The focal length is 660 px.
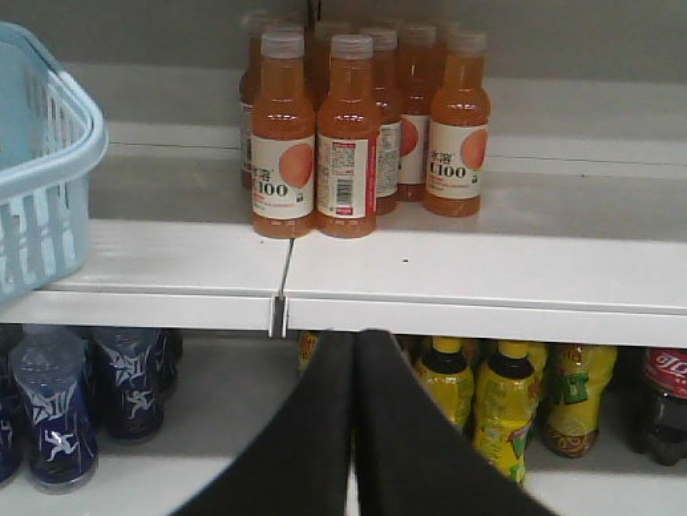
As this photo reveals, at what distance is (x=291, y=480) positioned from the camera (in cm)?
7.3

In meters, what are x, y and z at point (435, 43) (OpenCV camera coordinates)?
(0.100, -0.235, 0.707)

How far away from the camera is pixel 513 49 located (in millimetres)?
800

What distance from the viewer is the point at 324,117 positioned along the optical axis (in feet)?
2.051

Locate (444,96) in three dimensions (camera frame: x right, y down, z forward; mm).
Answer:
(107, -172, 688)

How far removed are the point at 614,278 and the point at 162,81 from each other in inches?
22.83

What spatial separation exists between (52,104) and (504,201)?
493 mm

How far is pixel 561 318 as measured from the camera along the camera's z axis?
22.55 inches

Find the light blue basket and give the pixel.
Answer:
(75, 168)

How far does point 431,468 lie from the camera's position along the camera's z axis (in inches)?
2.97

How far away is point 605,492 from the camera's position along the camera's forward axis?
2.545 ft

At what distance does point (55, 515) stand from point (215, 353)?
312 mm

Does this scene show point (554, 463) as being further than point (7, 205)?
Yes

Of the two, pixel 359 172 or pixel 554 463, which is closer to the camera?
pixel 359 172

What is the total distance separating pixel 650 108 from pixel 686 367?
1.060ft

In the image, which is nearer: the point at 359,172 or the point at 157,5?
the point at 359,172

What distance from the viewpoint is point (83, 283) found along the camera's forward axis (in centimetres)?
57.1

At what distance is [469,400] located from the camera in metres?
0.717
